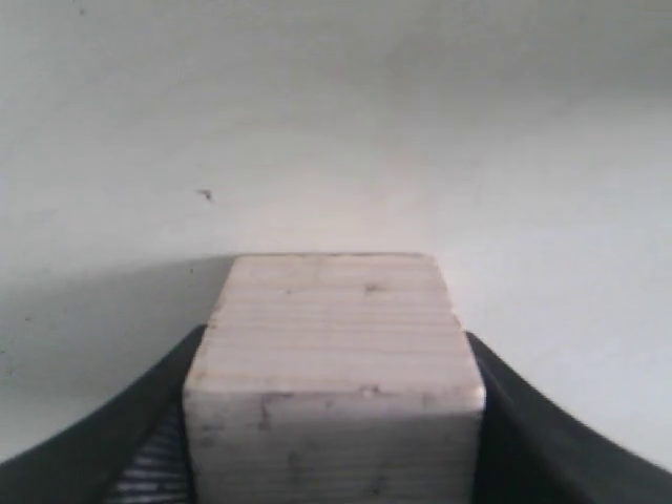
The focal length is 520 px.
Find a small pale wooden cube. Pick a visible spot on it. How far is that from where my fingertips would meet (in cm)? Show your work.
Where the fingertips would meet: pixel (341, 366), depth: about 12.0 cm
Small pale wooden cube: pixel (334, 385), depth: about 8.1 cm
Ahead = object depth - fingertip depth = 8.1 - 12.0 = -3.9 cm
Right of the fingertips: about -0.2 cm
Down from the fingertips: about -0.7 cm
Total distance = sqrt(ahead^2 + right^2 + down^2) = sqrt((-3.9)^2 + (-0.2)^2 + (-0.7)^2) = 4.0 cm
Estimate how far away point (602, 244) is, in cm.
12.5
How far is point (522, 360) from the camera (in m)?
0.143
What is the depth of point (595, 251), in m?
0.126
